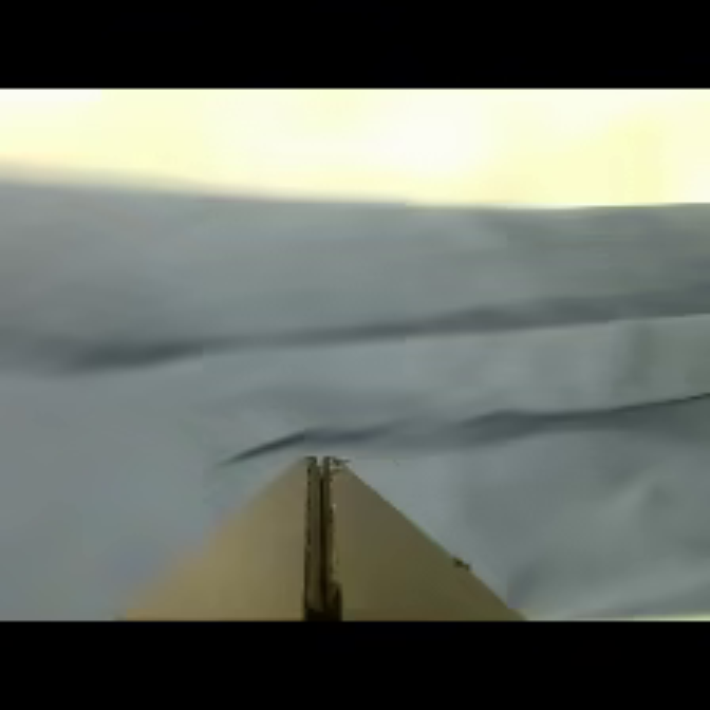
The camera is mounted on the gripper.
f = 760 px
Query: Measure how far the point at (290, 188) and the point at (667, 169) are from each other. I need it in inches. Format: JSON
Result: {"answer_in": 8.3}
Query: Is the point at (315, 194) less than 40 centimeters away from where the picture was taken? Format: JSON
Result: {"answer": true}
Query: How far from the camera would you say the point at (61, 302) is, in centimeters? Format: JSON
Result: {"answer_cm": 24.9}
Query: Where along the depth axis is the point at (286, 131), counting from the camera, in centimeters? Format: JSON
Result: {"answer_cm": 28.8}
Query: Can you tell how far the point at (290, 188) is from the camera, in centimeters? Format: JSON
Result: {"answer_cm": 28.8}
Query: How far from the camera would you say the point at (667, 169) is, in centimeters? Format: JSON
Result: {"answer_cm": 38.3}
